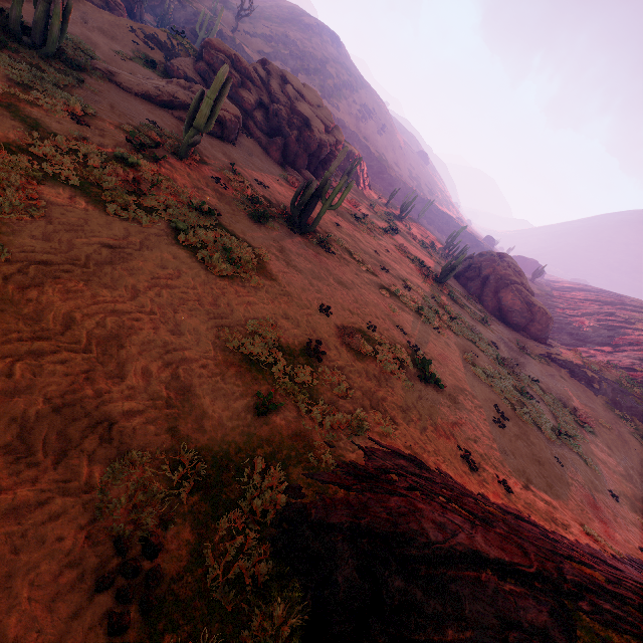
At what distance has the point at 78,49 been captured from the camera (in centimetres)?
1405

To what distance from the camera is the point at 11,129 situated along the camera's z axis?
723cm

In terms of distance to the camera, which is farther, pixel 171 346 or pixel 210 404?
pixel 171 346

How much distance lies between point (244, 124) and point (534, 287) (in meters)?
62.0

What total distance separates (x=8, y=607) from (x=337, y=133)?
31.0m

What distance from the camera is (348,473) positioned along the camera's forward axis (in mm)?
5277

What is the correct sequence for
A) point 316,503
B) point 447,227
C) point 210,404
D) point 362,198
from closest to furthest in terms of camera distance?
point 316,503 < point 210,404 < point 362,198 < point 447,227

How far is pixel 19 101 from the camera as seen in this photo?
8188mm

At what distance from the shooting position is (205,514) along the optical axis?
3992 millimetres

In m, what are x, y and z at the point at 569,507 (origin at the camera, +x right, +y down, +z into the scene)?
(7.81, 5.87, 10.13)

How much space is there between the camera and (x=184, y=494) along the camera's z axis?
3.98 metres

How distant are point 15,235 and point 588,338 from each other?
55.9m

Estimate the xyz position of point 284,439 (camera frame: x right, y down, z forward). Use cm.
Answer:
(-63, 203, 554)

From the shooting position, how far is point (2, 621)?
2.58 m

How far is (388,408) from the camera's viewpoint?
8.22 metres

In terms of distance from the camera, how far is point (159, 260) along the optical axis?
712 cm

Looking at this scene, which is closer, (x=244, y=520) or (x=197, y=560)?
(x=197, y=560)

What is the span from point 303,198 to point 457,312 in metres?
13.7

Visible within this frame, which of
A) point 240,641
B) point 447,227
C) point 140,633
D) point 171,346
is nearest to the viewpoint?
point 140,633

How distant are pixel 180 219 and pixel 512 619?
10.0m

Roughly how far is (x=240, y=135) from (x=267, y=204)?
884cm

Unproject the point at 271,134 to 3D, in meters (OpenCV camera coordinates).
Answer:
(-3.51, -13.23, 22.70)

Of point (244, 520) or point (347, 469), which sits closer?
point (244, 520)
